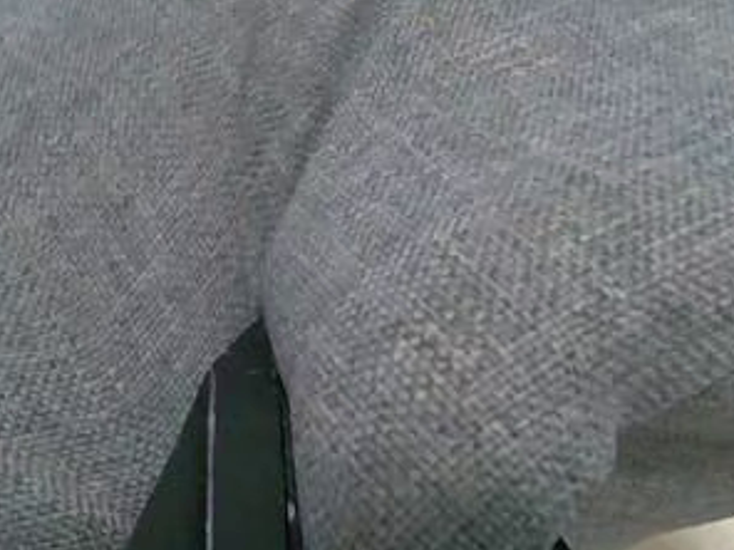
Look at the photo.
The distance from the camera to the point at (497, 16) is 98 mm.
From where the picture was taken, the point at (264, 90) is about 115 mm away.
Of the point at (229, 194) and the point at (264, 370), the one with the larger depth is the point at (229, 194).
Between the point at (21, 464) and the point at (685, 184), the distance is 59 mm.
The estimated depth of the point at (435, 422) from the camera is 65 mm.
